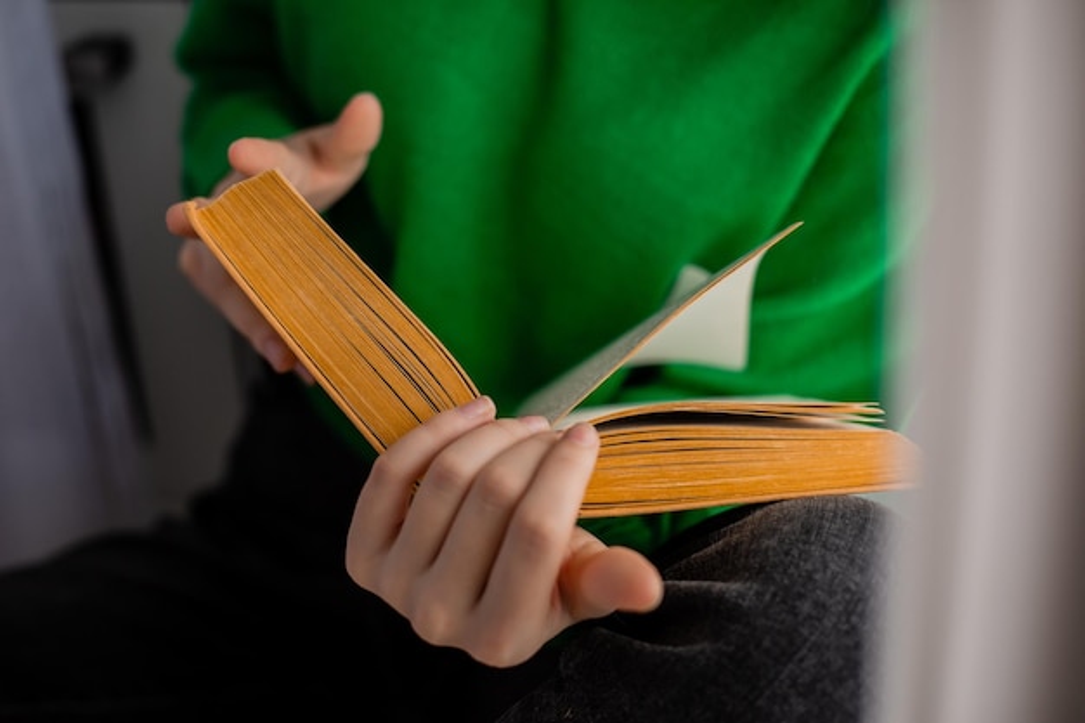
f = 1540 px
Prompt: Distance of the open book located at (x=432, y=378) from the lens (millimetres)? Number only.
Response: 440

